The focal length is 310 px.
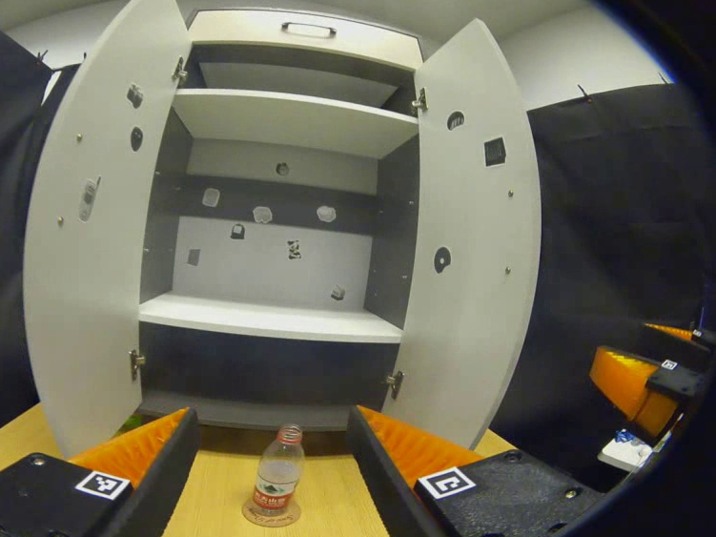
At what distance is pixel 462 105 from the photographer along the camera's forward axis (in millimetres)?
403

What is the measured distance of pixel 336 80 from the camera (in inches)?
23.80

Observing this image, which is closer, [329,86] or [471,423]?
[471,423]

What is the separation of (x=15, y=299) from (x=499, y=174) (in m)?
1.24

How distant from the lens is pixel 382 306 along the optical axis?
0.68m

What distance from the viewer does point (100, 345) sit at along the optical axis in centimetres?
26.0

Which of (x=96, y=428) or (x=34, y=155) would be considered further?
(x=34, y=155)

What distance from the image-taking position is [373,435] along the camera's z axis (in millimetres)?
119

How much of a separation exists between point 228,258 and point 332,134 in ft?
1.39

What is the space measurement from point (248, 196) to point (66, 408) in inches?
25.64

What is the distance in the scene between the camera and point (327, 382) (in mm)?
688

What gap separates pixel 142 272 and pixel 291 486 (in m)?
0.46

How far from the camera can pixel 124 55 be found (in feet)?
0.64

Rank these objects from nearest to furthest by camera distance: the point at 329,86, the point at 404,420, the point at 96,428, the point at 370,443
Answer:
1. the point at 370,443
2. the point at 96,428
3. the point at 404,420
4. the point at 329,86

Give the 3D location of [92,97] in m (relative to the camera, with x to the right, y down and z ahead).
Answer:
(-0.251, -0.206, 0.171)

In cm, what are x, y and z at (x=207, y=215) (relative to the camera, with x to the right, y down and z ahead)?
(-36.3, -15.2, 66.8)

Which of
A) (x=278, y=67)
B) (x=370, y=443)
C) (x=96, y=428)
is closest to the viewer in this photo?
(x=370, y=443)

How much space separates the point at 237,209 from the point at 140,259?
0.35 metres

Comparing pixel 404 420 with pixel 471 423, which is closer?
pixel 471 423

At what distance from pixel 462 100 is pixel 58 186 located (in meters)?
0.55

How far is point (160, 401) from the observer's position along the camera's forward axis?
41.4 cm

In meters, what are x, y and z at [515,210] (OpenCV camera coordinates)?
(0.189, -0.073, 0.319)

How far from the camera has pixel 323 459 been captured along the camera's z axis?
517 mm
